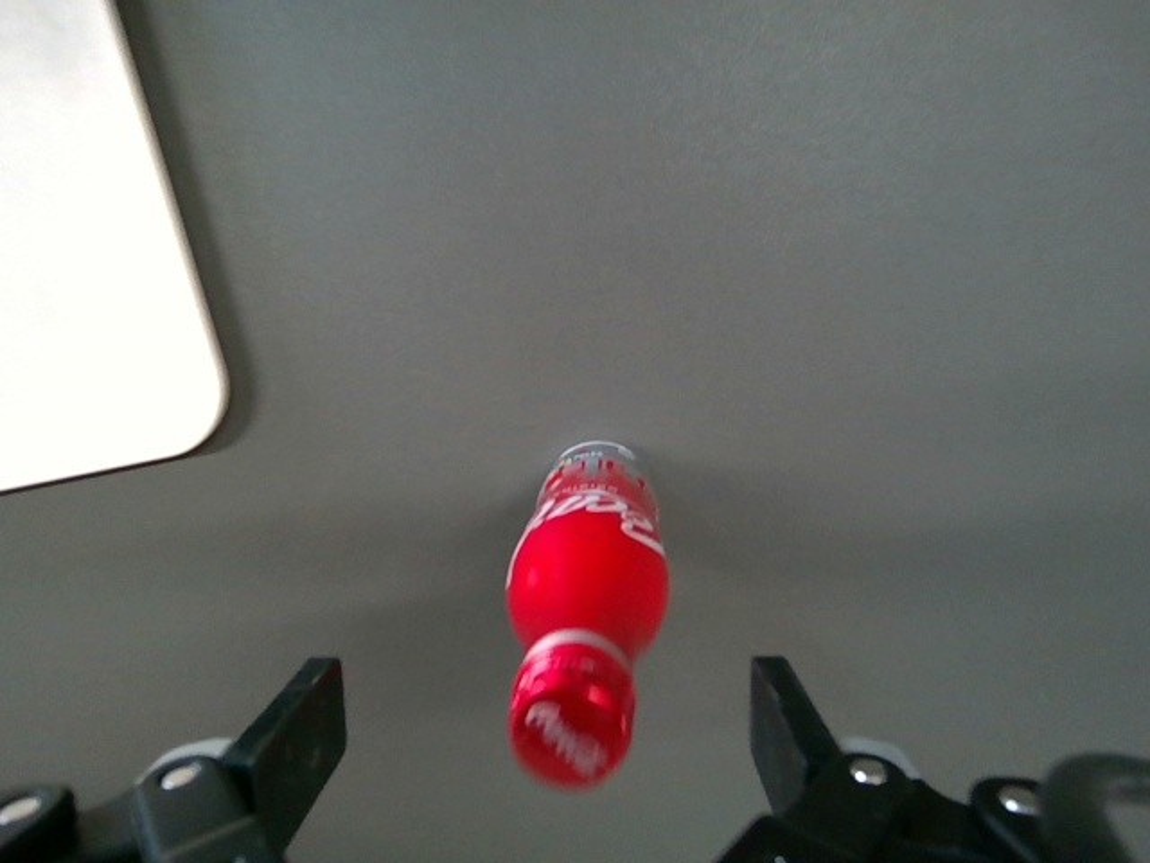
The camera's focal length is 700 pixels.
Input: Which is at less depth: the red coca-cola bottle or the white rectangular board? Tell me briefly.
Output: The red coca-cola bottle, by the look of it.
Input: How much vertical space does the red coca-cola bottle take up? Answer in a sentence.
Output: It's 0.17 metres tall.
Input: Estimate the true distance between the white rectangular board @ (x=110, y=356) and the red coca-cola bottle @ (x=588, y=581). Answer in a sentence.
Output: They're about 0.25 metres apart.
